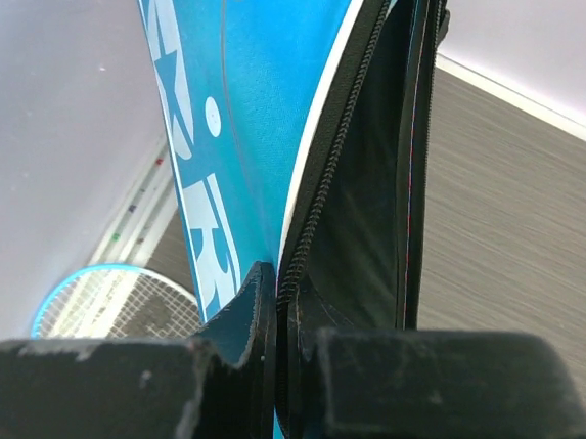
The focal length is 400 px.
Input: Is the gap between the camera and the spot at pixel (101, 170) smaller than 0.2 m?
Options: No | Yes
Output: No
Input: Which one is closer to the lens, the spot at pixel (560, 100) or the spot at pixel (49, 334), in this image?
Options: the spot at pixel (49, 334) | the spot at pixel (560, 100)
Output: the spot at pixel (49, 334)
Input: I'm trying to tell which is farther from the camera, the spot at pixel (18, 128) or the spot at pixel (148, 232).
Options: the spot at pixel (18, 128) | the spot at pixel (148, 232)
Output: the spot at pixel (148, 232)
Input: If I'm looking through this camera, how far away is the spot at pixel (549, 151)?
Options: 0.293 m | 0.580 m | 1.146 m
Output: 0.580 m
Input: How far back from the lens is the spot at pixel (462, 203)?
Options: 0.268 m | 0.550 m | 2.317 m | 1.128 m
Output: 0.550 m
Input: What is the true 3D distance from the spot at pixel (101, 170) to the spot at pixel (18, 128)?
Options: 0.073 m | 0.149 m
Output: 0.149 m
